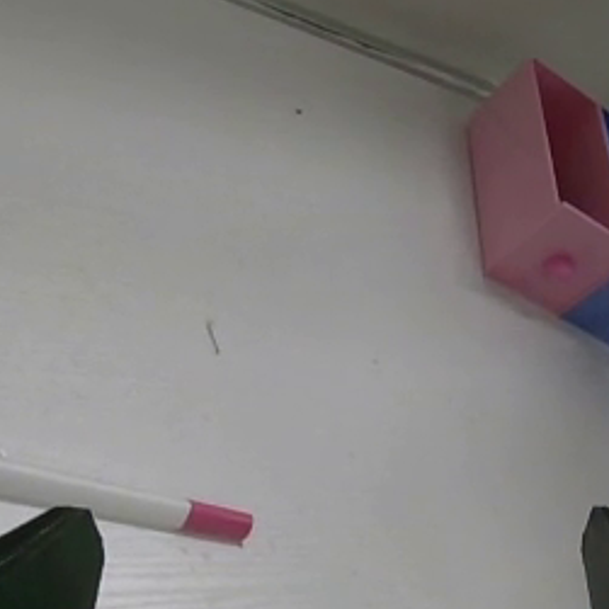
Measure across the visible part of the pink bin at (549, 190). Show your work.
Real span ≈ 17.4 cm
Edge pixels: (514, 76), (572, 307)
Span in the image = √((572 - 514)² + (307 - 76)²) = 238 px
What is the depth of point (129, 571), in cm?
35.9
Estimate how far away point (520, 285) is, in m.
0.64
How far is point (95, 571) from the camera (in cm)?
14.6
